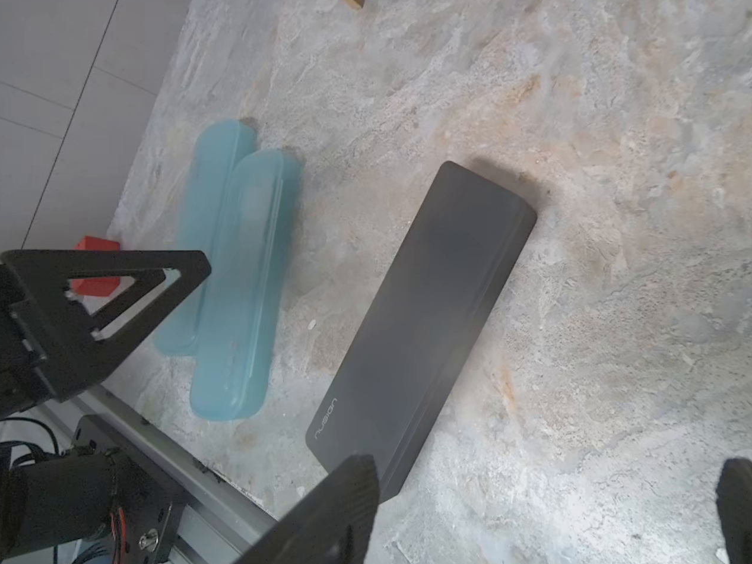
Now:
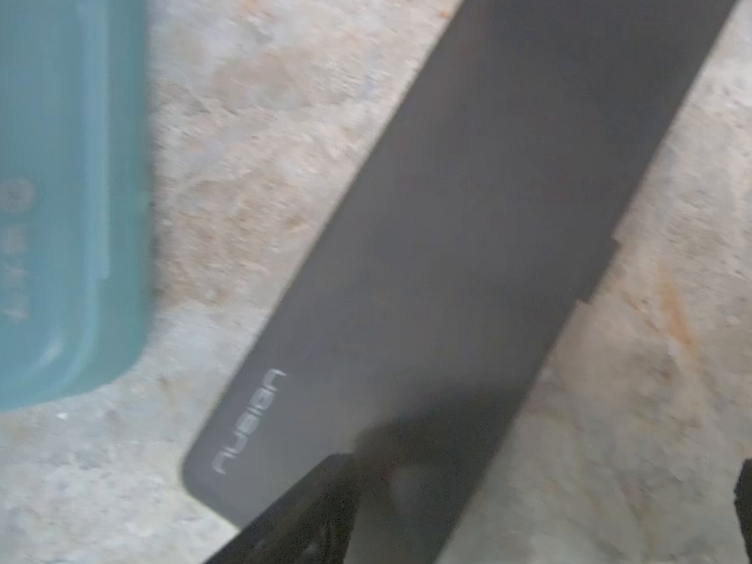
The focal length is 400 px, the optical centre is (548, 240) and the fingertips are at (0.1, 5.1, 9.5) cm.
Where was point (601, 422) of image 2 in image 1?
[470, 439]
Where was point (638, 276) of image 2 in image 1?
[491, 361]
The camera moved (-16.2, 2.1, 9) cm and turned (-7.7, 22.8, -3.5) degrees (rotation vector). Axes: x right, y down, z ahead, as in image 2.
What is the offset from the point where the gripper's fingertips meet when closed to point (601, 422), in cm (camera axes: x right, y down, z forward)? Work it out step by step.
In image 1: (470, 439)
Lens distortion: small
Without the rotation = (470, 439) rotated by (7.7, -22.8, 3.5) degrees = (278, 393)
Shift in x = 278 - 601 = -323 px
Pixels from centre = 278 - 548 = -270 px
Depth = (focal length * move right - pixels from centre * move ahead) / shift = (400 * (-16.2) - (-270) * 9) / (-323) = (-6480 - (-2430)) / (-323) = -4050 / (-323) = 12.5 cm
Right of the camera: about 1.7 cm
Down from the camera: about 5.3 cm
From the fingertips = (right, down, depth) - fingertips = (1.7, 5.3, 12.5) - (0.1, 5.1, 9.5) = (1.6, 0.2, 3.0) cm
If I closed now, would that point be between the fingertips? no
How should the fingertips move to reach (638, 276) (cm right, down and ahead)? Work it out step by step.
In image 1: (491, 361)
Lens distortion: small
Without the rotation = (491, 361) rotated by (7.7, -22.8, 3.5) degrees = (307, 308)
Shift in x = 307 - 638 = -331 px
Pixels from centre = 307 - 548 = -241 px
Depth = (focal length * move right - pixels from centre * move ahead) / shift = (400 * (-16.2) - (-241) * 9) / (-331) = (-6480 - (-2169)) / (-331) = -4311 / (-331) = 13.0 cm
Right of the camera = (x - centre x) * depth / focal length = (638 - 548) * 13.0 / 400 = 2.9 cm
Down from the camera = (y - centre y) * depth / focal length = (276 - 240) * 13.0 / 400 = 1.2 cm
From the fingertips = (right, down, depth) - fingertips = (2.9, 1.2, 13.0) - (0.1, 5.1, 9.5) = (2.8, -3.9, 3.5) cm
If I closed now, would that point be between the fingertips? no
